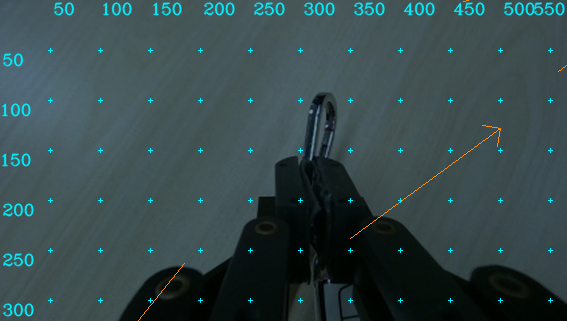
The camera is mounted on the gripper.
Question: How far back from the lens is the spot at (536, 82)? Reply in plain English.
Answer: It's 13.4 centimeters away.

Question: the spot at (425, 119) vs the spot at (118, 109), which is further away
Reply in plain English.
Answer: Looks like the spot at (118, 109).

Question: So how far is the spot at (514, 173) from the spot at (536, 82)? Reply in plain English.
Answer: I'd say 4.6 centimeters.

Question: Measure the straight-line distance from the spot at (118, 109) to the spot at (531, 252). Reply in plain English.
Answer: My estimate is 20.6 centimeters.

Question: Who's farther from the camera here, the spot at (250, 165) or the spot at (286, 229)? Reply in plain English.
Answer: The spot at (250, 165) is further away.

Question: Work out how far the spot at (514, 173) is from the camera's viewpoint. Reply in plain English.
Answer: Estimated at 12.4 centimeters.

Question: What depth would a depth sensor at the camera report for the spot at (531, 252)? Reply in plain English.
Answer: It's 11.6 centimeters away.

